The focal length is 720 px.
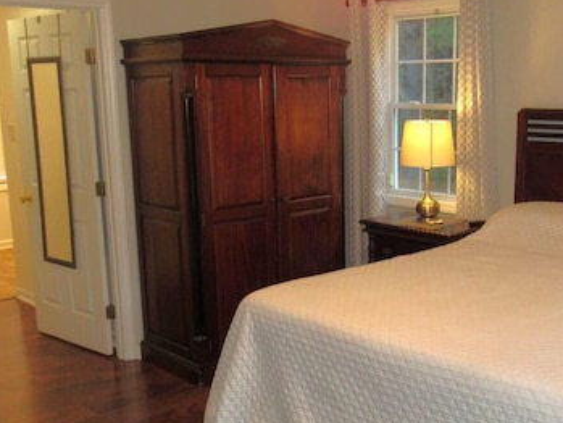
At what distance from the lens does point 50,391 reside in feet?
13.1

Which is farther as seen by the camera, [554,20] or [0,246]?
[0,246]

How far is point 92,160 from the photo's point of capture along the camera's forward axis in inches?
169

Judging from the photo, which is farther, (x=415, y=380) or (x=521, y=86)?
(x=521, y=86)

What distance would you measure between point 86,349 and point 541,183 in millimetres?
2941

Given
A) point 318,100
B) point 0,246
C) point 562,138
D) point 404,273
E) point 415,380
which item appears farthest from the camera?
point 0,246

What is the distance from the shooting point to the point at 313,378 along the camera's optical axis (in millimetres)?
2328

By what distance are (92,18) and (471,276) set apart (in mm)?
2581

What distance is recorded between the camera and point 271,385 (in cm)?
251

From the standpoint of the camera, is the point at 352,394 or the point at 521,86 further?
the point at 521,86

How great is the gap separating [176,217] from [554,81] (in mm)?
2161

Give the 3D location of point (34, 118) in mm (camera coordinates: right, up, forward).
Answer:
(-1523, 571, 4720)

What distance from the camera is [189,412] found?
363 cm

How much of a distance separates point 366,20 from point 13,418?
305 centimetres

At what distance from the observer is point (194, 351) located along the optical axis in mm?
4023

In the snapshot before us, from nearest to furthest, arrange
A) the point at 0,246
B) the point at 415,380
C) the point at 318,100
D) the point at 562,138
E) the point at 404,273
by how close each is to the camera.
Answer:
1. the point at 415,380
2. the point at 404,273
3. the point at 562,138
4. the point at 318,100
5. the point at 0,246

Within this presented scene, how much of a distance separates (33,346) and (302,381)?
116 inches

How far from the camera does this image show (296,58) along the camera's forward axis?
420 cm

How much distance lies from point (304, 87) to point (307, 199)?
655 mm

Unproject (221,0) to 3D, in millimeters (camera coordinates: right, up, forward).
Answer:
(-353, 1280, 4538)

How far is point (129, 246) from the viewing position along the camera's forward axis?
4357mm

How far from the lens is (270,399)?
2.52 m

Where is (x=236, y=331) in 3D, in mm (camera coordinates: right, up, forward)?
(-160, -436, 2618)
